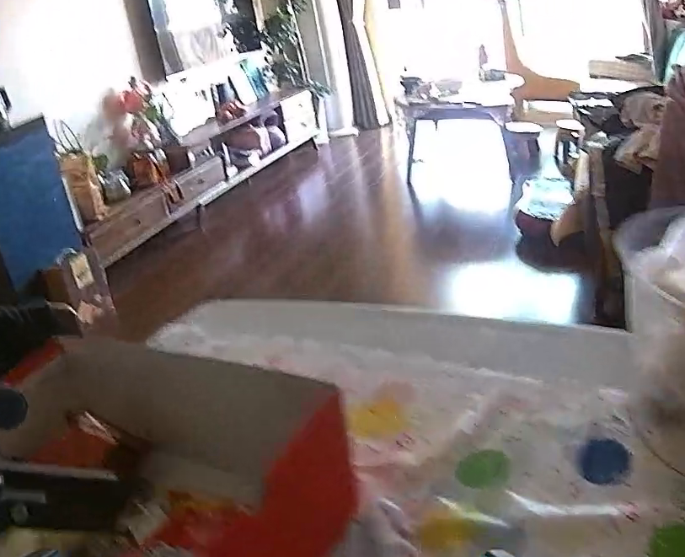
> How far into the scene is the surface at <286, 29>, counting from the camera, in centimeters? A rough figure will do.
The depth is 433 cm.
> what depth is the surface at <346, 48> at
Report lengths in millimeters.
It's about 4683 mm away.
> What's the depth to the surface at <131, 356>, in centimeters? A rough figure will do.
Estimated at 47 cm.
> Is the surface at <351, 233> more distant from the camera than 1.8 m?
yes
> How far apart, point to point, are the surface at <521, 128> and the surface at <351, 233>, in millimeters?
The distance is about 1455 mm.
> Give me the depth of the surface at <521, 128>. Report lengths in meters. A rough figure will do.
It's about 3.73 m away.
